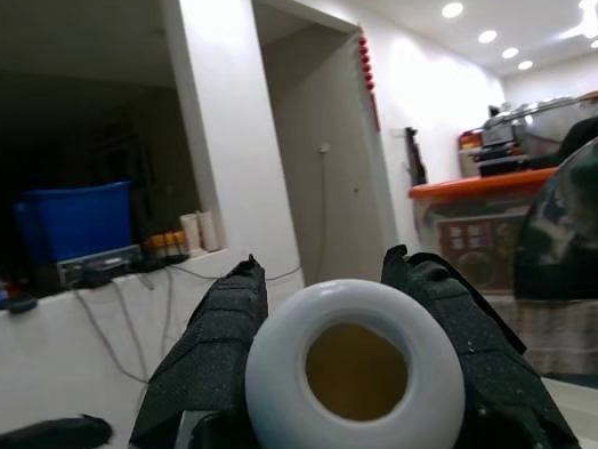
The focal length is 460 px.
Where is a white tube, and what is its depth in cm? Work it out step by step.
Location: (355, 390)
Edges: (245, 390), (463, 390)
Span in the image = 463 - 245 = 218 px
True span ~ 2.9 cm
Depth = focal length * true span / span in the image = 460 * 2.9 / 218 = 6.1 cm
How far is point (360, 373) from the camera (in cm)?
6.4
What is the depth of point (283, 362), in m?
0.062
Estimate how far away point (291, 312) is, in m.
0.067
